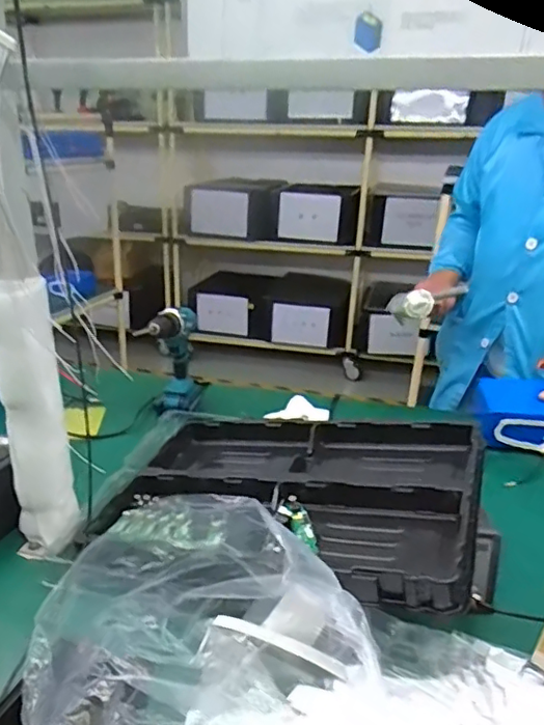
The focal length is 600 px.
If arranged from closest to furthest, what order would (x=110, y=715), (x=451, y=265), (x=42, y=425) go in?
(x=110, y=715) → (x=42, y=425) → (x=451, y=265)

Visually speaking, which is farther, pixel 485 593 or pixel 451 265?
pixel 451 265

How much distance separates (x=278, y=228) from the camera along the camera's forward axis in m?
2.825

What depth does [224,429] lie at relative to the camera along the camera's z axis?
998mm

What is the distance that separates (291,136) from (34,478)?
231.0cm

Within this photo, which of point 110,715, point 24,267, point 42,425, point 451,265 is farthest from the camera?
point 451,265

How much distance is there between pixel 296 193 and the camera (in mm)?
2736

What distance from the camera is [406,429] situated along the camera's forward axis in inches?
34.42

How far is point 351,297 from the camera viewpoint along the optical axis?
2902 millimetres

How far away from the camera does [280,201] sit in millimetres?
2825

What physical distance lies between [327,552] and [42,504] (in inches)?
14.89

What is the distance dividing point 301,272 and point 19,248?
7.718ft

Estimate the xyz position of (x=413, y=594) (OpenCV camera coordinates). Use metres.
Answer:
(0.137, 0.230, 0.570)

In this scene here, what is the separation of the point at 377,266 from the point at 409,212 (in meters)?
0.266

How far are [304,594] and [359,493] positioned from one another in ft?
0.702

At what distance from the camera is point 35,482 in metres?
0.753

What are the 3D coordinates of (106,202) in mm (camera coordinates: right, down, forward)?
(-650, -597, 2358)

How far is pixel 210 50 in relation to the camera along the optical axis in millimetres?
546

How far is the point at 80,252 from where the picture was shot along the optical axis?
263.0cm

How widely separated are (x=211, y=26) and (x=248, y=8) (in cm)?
3.4

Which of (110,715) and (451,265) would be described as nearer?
(110,715)

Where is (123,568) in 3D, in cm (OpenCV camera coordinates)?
(-15.0, 20.8, 56.4)
